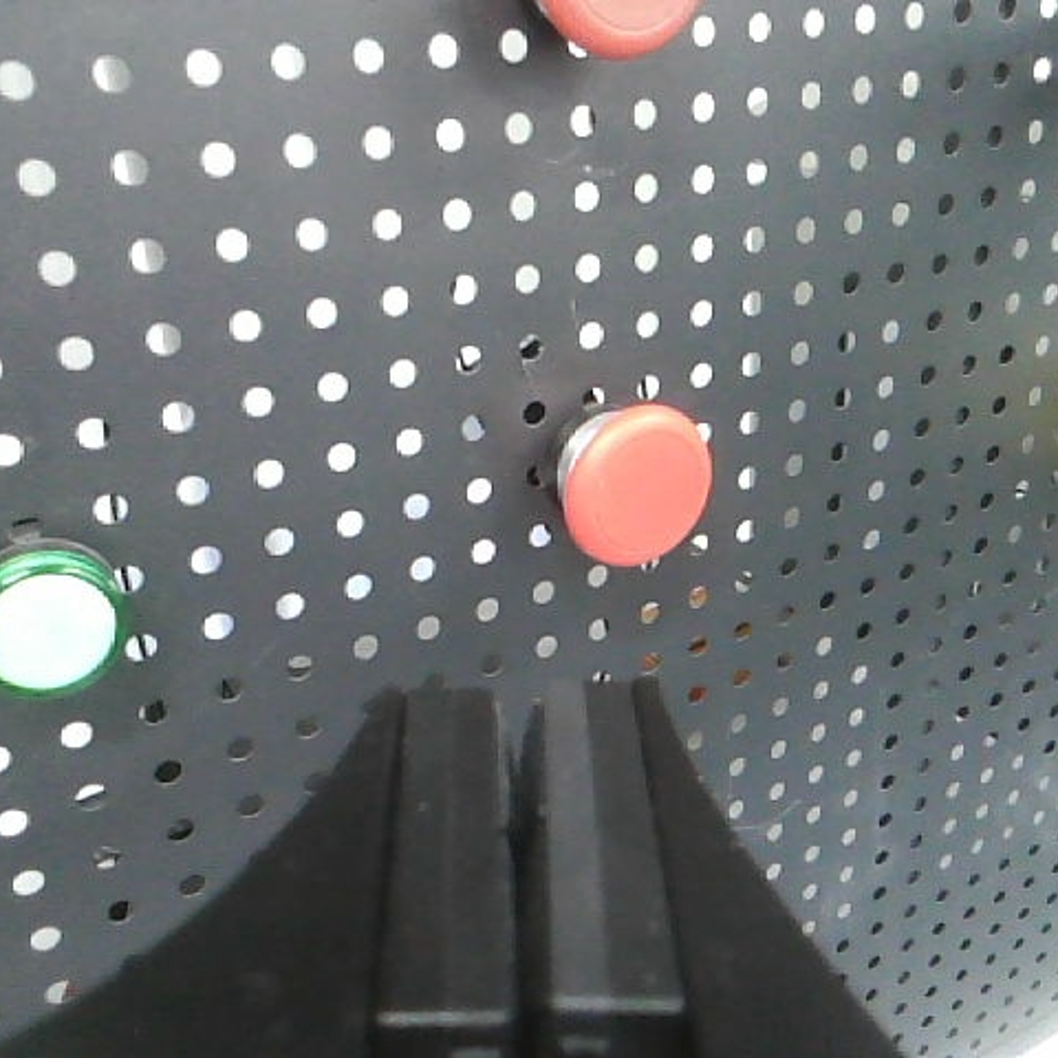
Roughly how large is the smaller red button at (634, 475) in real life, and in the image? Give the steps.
Physical span ≈ 3.8 cm
Endpoints: (618, 408), (656, 560)
Apparent span = √((656 - 618)² + (560 - 408)²) = 157 px
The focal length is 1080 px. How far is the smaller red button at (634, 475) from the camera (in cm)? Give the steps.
Depth = focal length · physical span / apparent span = 1080 · 3.8 / 157 = 26.1 cm
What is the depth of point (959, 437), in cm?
32.2
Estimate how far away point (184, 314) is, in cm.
21.3
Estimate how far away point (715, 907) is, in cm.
7.7
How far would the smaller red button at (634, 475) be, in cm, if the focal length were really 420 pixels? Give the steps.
Depth = focal length · physical span / apparent span = 420 · 3.8 / 157 = 10.2 cm
